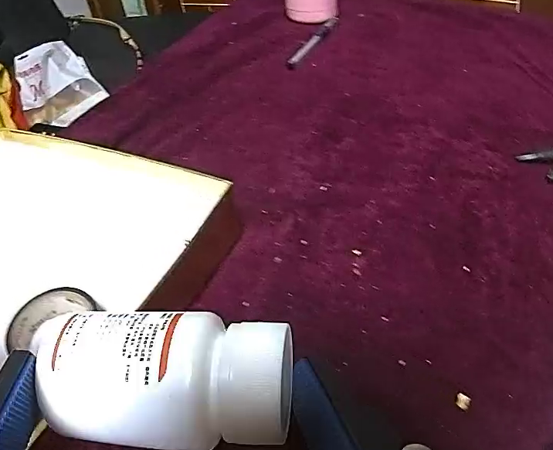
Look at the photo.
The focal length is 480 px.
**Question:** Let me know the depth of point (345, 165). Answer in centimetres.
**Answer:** ~35.1 cm.

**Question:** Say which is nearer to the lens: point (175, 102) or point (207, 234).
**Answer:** Point (207, 234).

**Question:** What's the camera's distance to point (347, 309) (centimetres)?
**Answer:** ~25.8 cm.

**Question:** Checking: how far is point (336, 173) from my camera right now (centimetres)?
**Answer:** ~34.4 cm.

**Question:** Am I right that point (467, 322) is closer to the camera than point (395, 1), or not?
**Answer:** Yep.

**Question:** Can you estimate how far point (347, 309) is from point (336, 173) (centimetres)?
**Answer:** ~11.9 cm.

